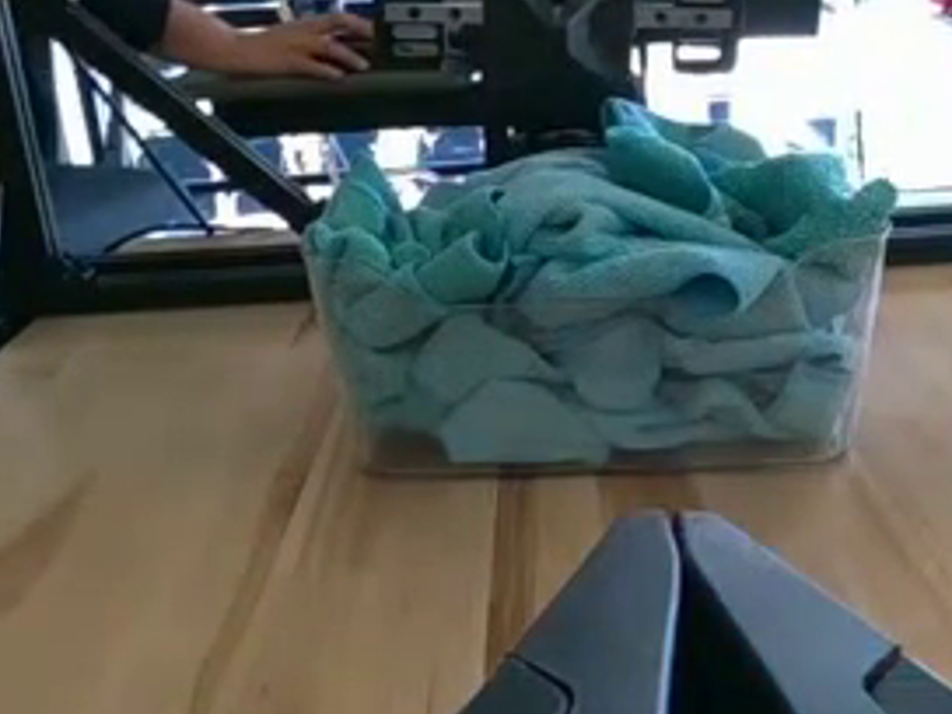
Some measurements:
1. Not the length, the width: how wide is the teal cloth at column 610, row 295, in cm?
Around 13.5 centimeters
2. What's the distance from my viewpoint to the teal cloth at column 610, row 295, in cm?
Around 46.1 centimeters
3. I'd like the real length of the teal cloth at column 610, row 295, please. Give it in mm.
Around 239 millimeters
